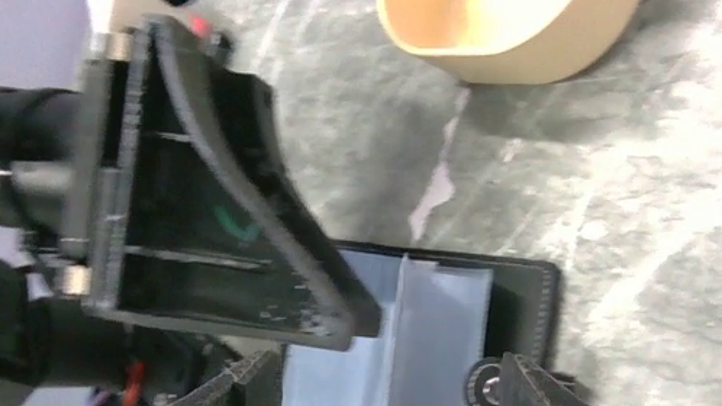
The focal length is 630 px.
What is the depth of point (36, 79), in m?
0.61
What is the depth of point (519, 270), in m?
0.25
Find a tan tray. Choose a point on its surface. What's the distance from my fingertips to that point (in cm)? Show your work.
Where the fingertips would meet: at (388, 372), depth ≈ 14.9 cm
Tan tray: at (511, 13), depth ≈ 26.5 cm
Ahead = object depth − fingertip depth = 26.5 − 14.9 = 11.6 cm
Right of the fingertips ≈ 4.7 cm
Down from the fingertips ≈ -13.6 cm
Total distance = √(ahead² + right² + down²) = √(11.6² + 4.7² + (-13.6)²) = 18.5 cm
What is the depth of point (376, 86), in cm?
32.3
